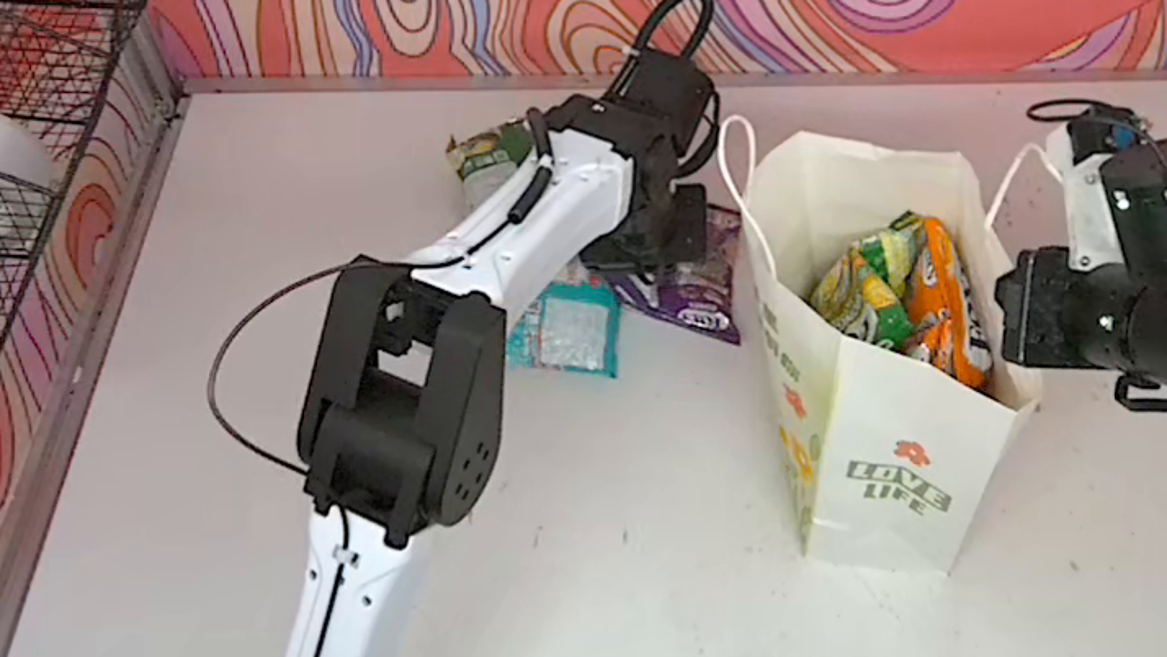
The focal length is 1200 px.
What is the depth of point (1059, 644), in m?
0.896
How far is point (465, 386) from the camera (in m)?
0.604
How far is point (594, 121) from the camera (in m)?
0.786
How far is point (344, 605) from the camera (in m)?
0.630
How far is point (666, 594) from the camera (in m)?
0.896
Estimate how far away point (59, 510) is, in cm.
93.6
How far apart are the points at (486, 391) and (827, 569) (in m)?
0.393
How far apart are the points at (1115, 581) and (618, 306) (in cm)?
44.8
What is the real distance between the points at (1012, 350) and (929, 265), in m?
0.212
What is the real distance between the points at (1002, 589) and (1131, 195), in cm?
45.6
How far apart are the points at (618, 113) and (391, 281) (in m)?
0.229
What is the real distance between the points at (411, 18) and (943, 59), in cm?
55.7
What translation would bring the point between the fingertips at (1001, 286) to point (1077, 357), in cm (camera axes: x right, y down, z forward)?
1.7, 3.2, -9.8
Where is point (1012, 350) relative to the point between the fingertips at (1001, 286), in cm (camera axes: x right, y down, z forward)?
-2.0, 2.8, -10.2
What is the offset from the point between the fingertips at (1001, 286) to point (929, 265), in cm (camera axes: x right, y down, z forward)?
-2.4, -0.8, 10.7
